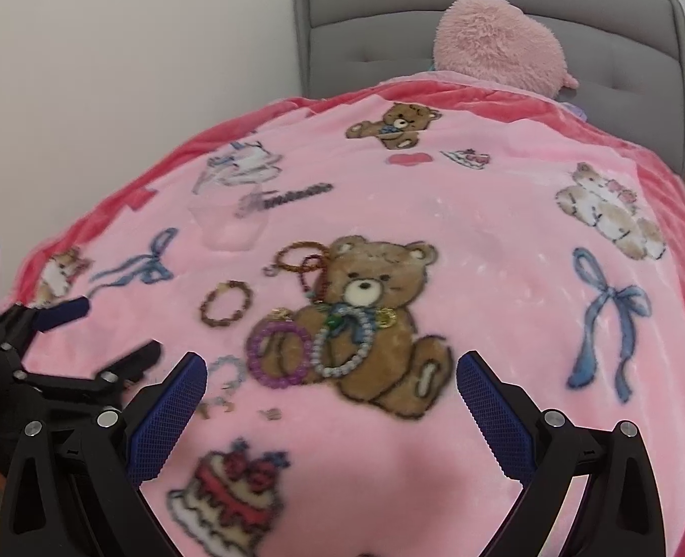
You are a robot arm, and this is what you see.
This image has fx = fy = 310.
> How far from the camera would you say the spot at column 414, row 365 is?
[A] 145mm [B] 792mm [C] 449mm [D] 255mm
[D] 255mm
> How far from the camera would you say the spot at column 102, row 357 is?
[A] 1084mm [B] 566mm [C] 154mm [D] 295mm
[D] 295mm
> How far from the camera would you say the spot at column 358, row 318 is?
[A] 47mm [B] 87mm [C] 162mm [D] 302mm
[D] 302mm
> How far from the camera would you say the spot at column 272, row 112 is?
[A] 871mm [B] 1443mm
[A] 871mm
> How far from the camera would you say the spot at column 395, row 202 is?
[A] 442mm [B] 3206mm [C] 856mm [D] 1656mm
[A] 442mm
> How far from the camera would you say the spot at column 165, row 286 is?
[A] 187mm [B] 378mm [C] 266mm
[B] 378mm
